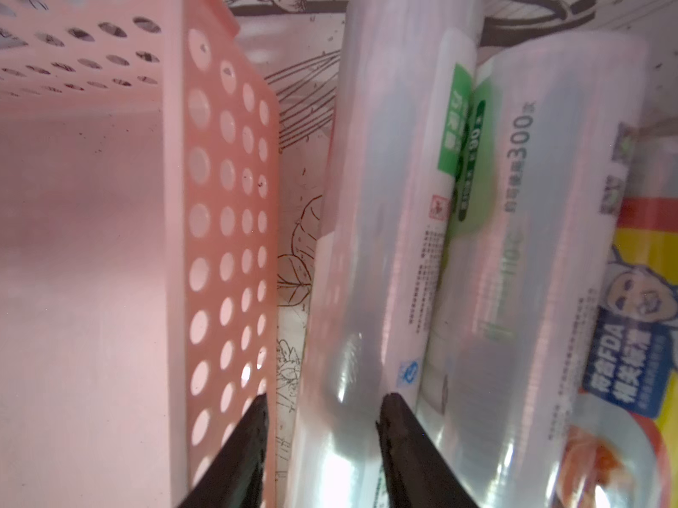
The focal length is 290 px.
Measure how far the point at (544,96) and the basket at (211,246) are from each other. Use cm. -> 11.0cm.
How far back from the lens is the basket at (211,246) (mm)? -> 92mm.
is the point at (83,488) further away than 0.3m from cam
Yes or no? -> No.
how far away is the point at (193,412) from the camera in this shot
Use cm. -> 8.6cm.
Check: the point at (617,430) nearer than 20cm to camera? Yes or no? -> Yes.
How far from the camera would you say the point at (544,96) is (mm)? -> 85mm.
